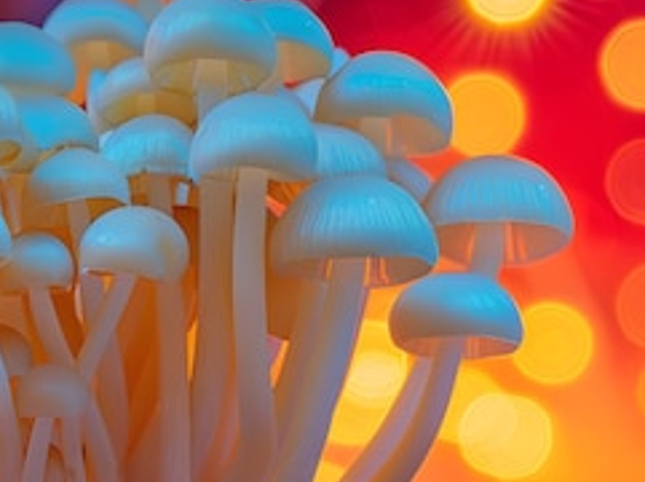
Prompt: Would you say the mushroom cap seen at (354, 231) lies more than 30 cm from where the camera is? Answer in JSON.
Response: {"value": false}

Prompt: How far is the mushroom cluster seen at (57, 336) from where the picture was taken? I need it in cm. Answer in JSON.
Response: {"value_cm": 27.5}

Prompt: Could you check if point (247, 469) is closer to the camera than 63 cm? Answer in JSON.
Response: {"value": true}

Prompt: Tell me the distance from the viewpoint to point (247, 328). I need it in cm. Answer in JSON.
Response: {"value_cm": 27.6}

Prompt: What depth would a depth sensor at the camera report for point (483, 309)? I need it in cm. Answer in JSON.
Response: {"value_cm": 27.7}

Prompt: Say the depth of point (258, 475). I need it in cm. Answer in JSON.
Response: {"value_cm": 28.2}

